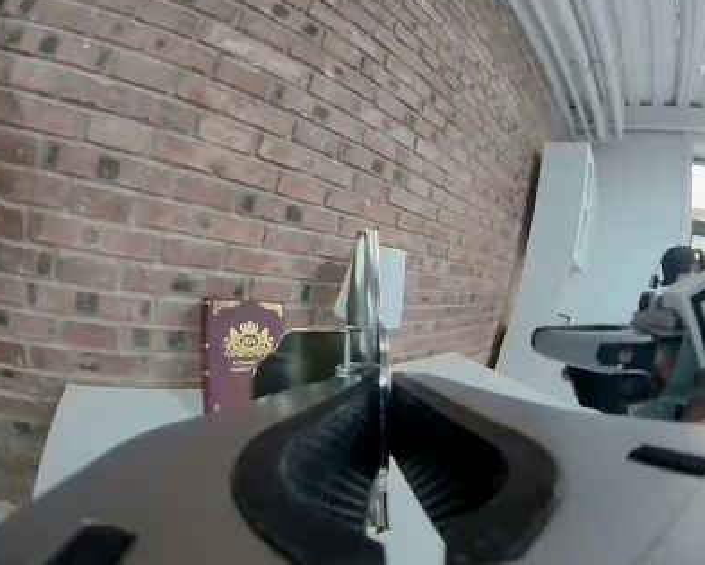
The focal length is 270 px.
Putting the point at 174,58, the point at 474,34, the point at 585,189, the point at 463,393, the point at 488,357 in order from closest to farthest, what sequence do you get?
the point at 463,393, the point at 174,58, the point at 474,34, the point at 585,189, the point at 488,357

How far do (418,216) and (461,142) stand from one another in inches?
13.90

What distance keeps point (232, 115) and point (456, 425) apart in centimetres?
57.2

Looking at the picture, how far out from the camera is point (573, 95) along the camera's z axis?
49.87 inches

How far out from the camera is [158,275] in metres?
0.456

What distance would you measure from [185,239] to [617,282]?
264.7cm

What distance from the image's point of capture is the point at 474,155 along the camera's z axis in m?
0.905

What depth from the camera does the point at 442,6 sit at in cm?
60.7

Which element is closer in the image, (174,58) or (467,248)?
(174,58)

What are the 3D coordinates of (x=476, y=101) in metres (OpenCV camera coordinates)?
(0.479, -0.699, 0.836)

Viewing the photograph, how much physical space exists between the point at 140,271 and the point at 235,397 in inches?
11.17

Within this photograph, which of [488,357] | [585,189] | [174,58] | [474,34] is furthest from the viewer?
[488,357]

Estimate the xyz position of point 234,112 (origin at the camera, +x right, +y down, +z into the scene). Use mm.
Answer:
(-236, -316, 437)

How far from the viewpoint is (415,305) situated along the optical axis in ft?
2.994

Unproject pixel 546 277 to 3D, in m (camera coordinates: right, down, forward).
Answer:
(0.997, 0.003, 1.206)

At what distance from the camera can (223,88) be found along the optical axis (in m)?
0.409

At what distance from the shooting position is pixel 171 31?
0.314 m

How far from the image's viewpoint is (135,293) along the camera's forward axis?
43.9 centimetres

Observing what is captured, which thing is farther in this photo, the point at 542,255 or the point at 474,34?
the point at 542,255

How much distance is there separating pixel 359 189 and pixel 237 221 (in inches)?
12.14

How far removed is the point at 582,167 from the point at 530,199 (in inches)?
14.02

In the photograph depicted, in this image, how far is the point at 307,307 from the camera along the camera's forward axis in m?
0.667
